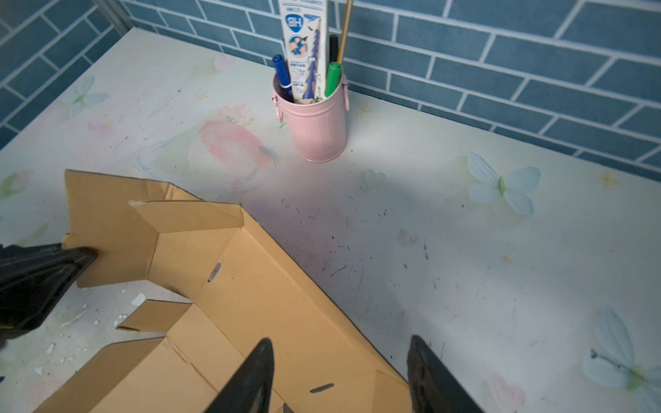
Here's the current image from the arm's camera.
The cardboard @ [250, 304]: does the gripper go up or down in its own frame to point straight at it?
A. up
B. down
B. down
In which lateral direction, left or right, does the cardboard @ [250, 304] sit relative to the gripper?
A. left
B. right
A. left
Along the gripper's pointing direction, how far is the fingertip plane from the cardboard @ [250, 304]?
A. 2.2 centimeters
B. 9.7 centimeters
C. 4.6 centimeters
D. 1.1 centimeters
B. 9.7 centimeters
